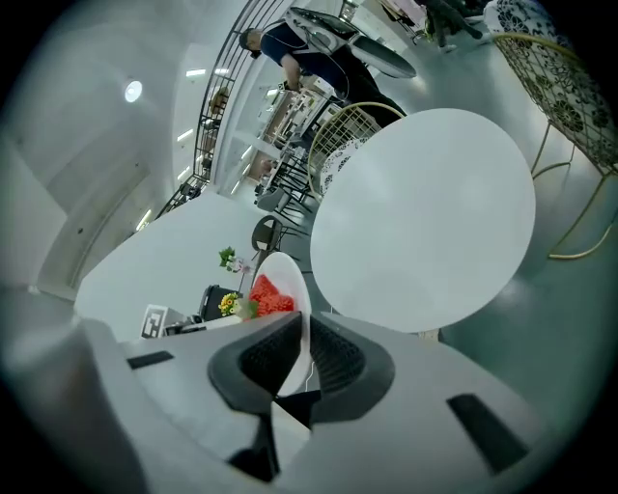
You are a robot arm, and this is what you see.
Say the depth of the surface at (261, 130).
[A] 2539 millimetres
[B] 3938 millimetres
B

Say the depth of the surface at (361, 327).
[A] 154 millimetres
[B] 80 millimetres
B

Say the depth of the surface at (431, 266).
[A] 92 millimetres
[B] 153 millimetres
B

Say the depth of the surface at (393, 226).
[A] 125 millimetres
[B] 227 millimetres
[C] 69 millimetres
B

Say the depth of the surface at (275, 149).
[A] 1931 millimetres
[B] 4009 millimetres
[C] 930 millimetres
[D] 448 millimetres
B

